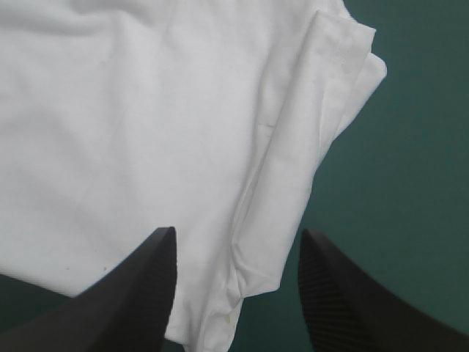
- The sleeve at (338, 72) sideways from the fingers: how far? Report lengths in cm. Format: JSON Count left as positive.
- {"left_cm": -7.4}
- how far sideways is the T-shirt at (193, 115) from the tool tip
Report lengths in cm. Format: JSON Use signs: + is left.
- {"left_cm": 3.4}
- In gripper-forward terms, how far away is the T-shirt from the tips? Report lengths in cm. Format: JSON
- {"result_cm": 17.7}
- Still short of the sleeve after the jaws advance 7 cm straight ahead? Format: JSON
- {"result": true}
